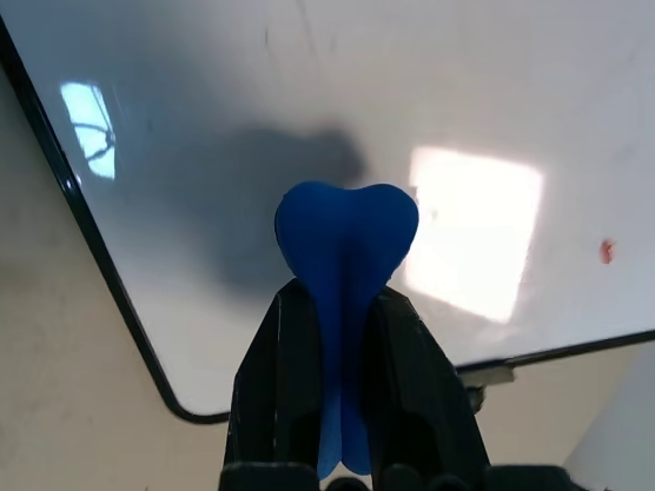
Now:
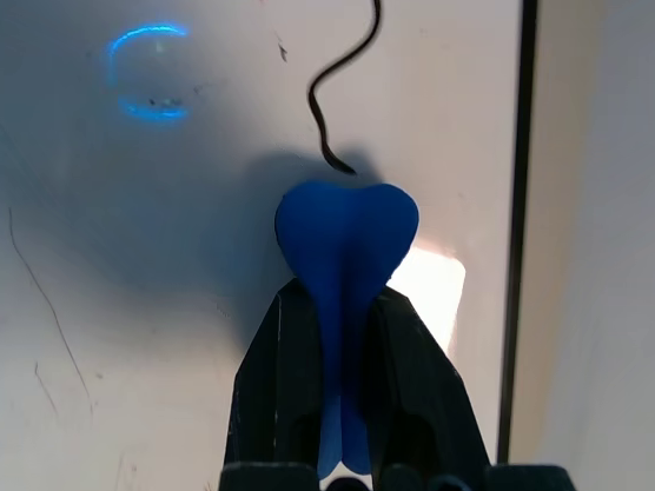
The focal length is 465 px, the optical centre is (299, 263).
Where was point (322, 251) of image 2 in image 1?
moved
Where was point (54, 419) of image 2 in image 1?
[271, 104]
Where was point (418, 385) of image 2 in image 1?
on the gripper
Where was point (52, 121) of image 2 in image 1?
out of view
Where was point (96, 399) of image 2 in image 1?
[317, 76]
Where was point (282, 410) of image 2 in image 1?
on the gripper
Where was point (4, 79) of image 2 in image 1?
out of view
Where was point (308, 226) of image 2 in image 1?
moved
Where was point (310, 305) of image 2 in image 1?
on the gripper
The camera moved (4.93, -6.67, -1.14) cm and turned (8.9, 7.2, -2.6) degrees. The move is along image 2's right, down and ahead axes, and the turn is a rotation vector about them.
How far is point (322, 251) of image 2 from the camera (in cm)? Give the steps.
In image 1: it moved, so can't triangulate
Depth ≈ 11.0 cm
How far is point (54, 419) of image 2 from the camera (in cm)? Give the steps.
In image 1: (271, 104)
Lens distortion: small
With the camera's turn undone = (271, 104) rotated by (-8.9, -7.2, 2.6) degrees = (219, 177)
Parallax in y = 177 - 419 = -242 px
Pixels from centre = 177 - 263 = -86 px
Depth = (focal length * move down - pixels from centre * move ahead) / parallax = (465 * (-6.67) - (-86) * (-1.14)) / (-242) = (-3101.55 - 98.04) / (-242) = -3199.59 / (-242) = 13.2 cm
